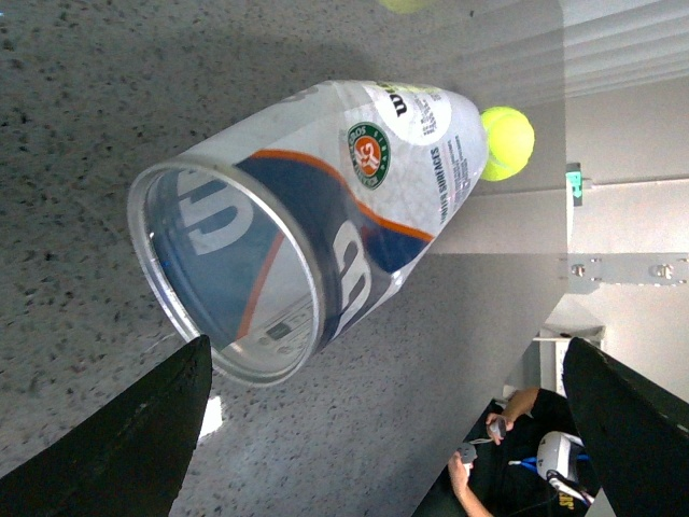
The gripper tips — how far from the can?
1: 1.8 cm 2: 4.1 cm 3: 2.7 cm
2: 4.1 cm
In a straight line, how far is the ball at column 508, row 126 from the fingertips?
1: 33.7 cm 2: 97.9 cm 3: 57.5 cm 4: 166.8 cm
1: 33.7 cm
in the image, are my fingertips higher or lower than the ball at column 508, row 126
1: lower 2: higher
1: lower
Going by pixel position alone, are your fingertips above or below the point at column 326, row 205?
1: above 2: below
2: below
